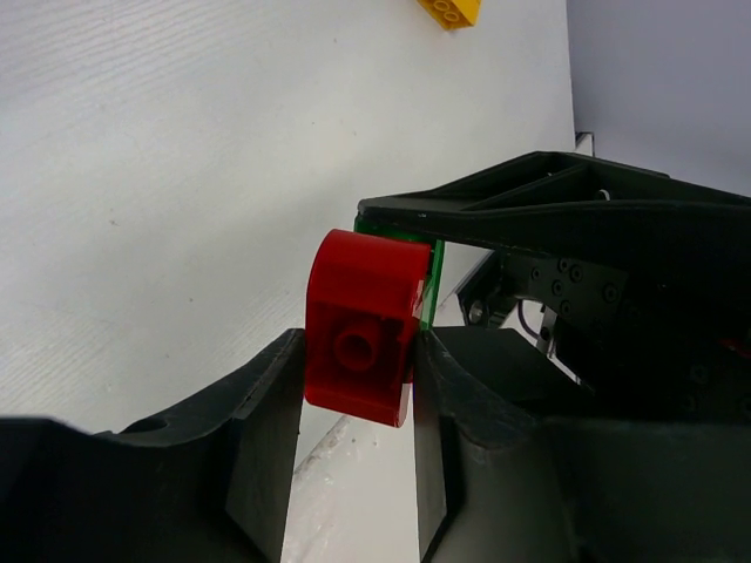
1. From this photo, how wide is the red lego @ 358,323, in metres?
0.033 m.
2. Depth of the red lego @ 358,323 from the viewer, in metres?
0.135 m.
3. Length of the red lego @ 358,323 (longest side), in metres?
0.057 m.
